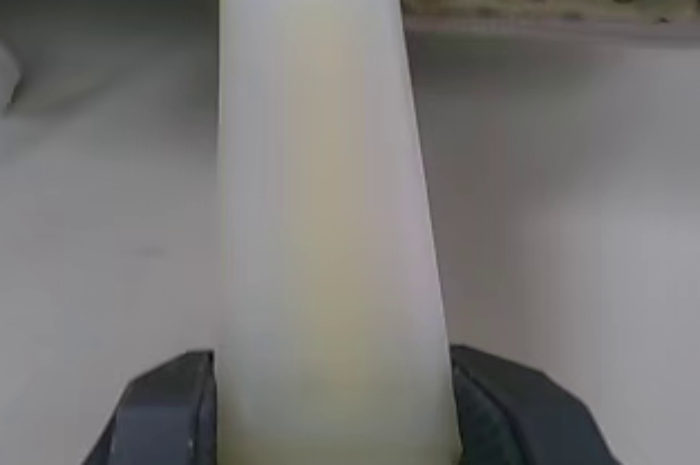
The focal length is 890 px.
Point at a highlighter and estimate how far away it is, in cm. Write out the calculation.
Position in the image: (327, 271)
Opposite edges: (220, 199), (426, 194)
Size in pixels = √((426 − 220)² + (199 − 194)²) = 206 px
Physical size ≈ 2.2 cm
Depth = focal length × physical size / size in pixels = 890 × 2.2 / 206 = 9.5 cm
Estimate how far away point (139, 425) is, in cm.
7.3
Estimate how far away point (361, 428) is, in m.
0.083
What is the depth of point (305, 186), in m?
0.095
